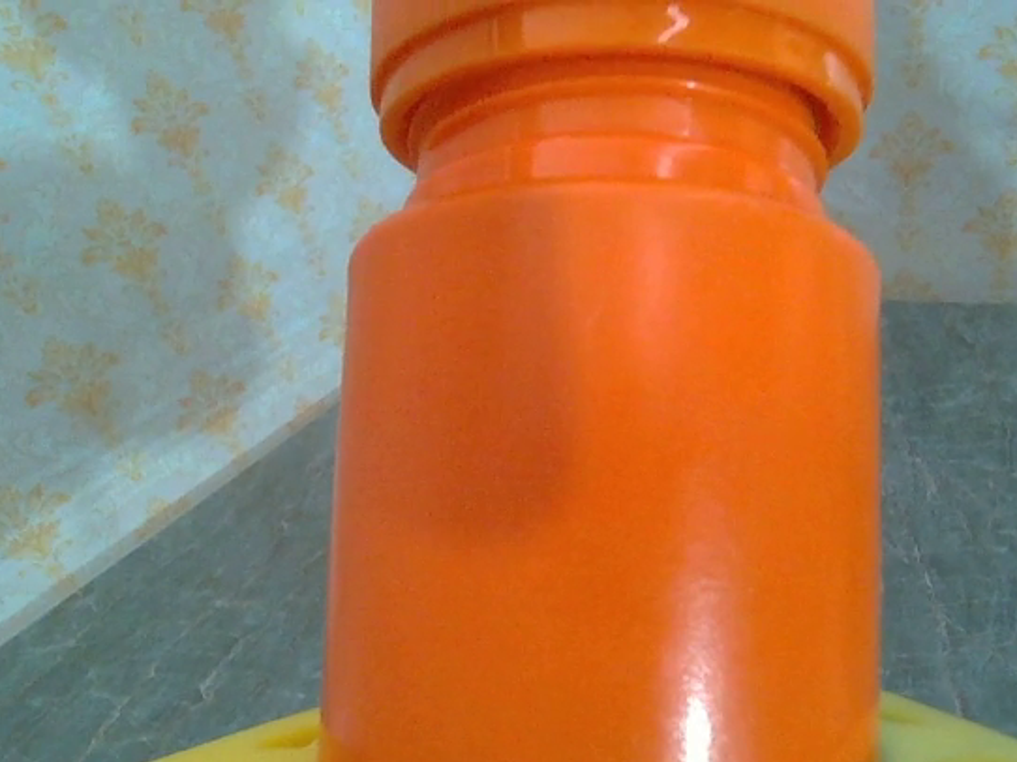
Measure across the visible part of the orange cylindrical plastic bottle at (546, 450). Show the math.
Physical span ≈ 4.5 cm
Edge pixels: (340, 450), (877, 450)
Span in the image = 877 - 340 = 537 px
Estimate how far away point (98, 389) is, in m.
0.48
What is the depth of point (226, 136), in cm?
53.4
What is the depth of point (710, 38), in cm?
5.6
